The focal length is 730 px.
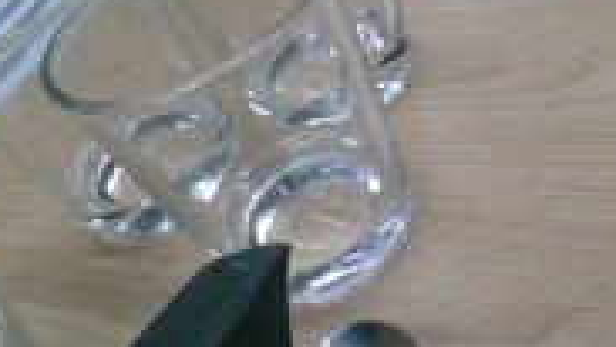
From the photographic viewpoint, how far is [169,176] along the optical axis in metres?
0.182

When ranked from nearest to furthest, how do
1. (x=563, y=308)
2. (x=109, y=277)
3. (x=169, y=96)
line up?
(x=169, y=96), (x=563, y=308), (x=109, y=277)

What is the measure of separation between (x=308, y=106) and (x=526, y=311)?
0.077 m

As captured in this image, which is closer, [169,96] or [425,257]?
[169,96]

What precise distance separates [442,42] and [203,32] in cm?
9.7

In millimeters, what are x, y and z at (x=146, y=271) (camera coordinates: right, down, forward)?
(-53, 33, 257)

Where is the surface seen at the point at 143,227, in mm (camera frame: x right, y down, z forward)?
(-55, 19, 267)

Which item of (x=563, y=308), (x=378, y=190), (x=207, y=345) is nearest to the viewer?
(x=207, y=345)

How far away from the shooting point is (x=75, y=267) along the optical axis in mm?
274

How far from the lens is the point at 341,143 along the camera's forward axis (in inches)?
7.26

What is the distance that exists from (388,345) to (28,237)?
0.579ft

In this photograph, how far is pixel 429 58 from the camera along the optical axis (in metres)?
0.277

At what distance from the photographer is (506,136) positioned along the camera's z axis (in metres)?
0.233

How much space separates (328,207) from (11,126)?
99 mm

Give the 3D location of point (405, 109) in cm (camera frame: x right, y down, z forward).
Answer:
(3.5, -2.3, 26.3)

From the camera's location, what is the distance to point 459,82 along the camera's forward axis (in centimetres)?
26.1

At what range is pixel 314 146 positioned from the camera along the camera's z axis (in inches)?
7.09

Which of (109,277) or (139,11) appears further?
(109,277)

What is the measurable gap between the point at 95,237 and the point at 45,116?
6.7 cm

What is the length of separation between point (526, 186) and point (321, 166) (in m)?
0.068

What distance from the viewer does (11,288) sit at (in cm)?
28.0

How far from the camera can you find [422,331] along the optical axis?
0.194 metres
